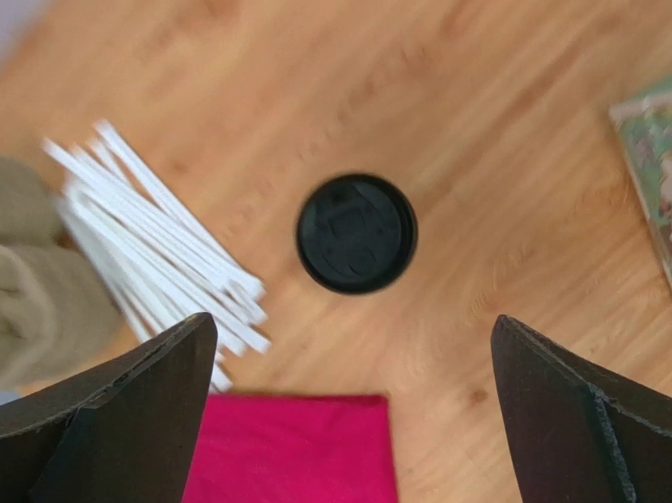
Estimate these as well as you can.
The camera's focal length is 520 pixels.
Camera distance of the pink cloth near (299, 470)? 449mm.
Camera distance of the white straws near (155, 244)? 505mm.
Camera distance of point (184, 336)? 125mm.
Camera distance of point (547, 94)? 431mm.
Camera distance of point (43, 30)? 557mm.
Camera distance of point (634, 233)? 410mm.
